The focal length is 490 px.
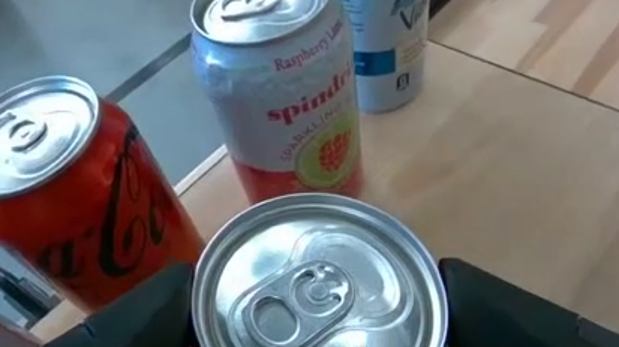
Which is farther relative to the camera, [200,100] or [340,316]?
[200,100]

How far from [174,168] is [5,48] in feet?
4.13

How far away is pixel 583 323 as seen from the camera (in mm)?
76

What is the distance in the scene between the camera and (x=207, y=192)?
286 mm

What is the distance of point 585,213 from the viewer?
0.25 m

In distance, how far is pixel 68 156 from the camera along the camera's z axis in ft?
0.48

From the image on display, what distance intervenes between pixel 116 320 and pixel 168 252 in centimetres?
12.8

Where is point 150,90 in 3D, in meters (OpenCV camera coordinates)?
(-0.602, -0.313, 1.812)

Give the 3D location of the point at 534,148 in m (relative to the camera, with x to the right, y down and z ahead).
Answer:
(0.122, -0.013, 0.276)

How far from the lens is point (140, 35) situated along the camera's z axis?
2.06 m

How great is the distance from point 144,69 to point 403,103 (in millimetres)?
1785

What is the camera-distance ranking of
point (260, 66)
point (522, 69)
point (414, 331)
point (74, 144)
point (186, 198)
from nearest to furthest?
1. point (414, 331)
2. point (74, 144)
3. point (260, 66)
4. point (186, 198)
5. point (522, 69)

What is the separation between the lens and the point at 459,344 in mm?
94

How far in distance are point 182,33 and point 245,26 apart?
6.522 feet

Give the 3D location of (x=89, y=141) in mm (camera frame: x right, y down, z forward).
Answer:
(-72, -10, 153)

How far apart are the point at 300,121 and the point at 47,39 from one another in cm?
236.5

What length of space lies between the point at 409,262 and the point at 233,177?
0.20 meters

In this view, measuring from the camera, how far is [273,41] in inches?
6.64

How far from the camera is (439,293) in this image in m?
0.10

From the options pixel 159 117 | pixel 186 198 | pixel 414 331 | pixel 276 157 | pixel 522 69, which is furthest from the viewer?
pixel 159 117

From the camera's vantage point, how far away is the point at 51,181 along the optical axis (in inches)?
5.66

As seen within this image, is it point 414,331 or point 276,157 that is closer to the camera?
point 414,331

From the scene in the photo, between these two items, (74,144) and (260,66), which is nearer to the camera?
(74,144)
